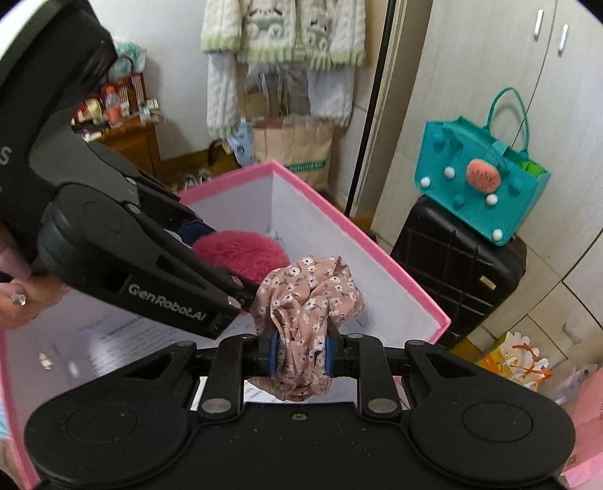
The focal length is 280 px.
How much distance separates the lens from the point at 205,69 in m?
1.126

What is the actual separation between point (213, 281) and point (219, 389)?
61 mm

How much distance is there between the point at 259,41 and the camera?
26.02 inches

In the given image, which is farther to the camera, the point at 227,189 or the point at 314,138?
the point at 314,138

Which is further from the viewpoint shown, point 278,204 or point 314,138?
point 314,138

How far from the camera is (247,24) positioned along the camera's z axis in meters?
0.608

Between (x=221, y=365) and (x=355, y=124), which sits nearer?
(x=221, y=365)

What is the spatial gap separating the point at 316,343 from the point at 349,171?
1227mm

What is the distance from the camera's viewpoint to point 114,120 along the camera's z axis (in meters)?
0.849

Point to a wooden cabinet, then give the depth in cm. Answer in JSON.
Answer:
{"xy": [132, 143], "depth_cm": 91.3}

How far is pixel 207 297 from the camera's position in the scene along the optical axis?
0.330 feet

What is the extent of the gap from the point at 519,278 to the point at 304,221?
62.1 cm

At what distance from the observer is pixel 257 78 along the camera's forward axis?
46.36 inches

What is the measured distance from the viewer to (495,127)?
551mm

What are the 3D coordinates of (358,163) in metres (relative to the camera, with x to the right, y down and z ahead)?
(0.172, -0.286, 0.760)

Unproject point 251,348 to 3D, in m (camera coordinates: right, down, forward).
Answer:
(-0.018, 0.032, 0.100)

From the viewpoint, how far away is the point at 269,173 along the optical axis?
25.9 cm

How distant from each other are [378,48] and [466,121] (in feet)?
1.571

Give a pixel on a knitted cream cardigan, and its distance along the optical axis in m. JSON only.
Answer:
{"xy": [283, 34], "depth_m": 0.653}
